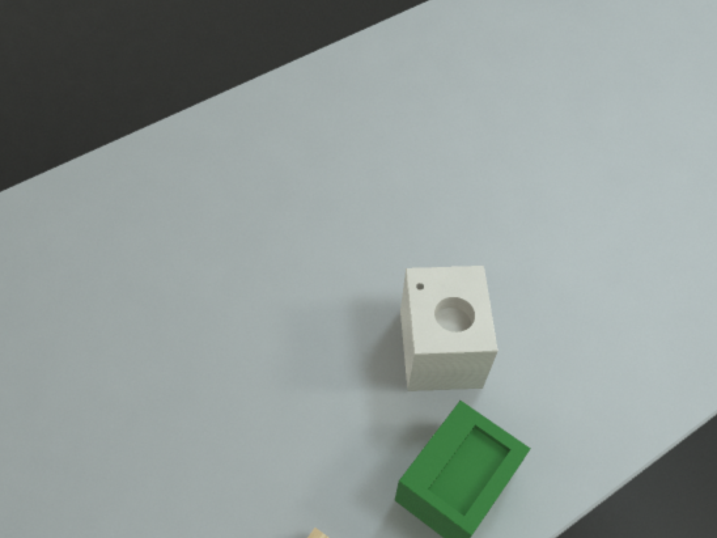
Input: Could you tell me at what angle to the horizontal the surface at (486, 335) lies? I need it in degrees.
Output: 0
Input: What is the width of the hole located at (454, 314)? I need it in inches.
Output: 1.2
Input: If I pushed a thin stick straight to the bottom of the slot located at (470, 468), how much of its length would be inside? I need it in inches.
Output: 0.2
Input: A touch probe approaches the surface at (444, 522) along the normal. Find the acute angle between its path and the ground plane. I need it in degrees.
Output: 1
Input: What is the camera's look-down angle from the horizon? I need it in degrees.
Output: 56
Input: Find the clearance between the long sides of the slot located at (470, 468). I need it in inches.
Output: 1.2
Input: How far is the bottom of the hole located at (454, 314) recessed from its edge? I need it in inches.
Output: 0.6
